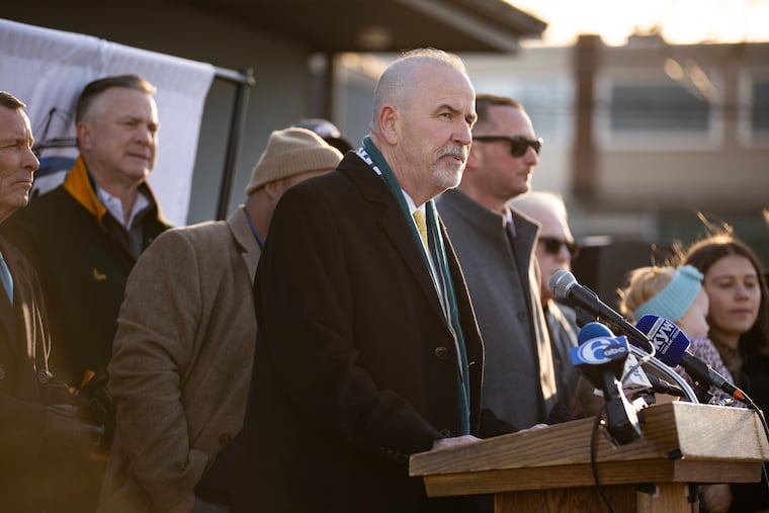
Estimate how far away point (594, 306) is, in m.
6.313
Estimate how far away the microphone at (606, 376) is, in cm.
545.9
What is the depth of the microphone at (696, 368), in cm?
655.3
